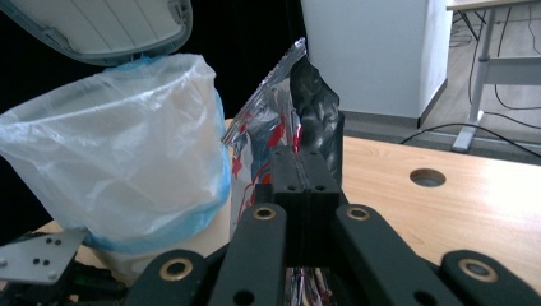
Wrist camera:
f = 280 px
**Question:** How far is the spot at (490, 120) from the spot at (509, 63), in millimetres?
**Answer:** 379 mm

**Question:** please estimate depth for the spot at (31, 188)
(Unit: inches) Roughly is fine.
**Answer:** 10 in

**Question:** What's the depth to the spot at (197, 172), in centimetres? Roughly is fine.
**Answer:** 26 cm

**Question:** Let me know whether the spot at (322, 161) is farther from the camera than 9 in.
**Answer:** nope

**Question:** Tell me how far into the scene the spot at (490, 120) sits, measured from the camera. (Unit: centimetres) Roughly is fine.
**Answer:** 165 cm

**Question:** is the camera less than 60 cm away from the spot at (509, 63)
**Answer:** nope

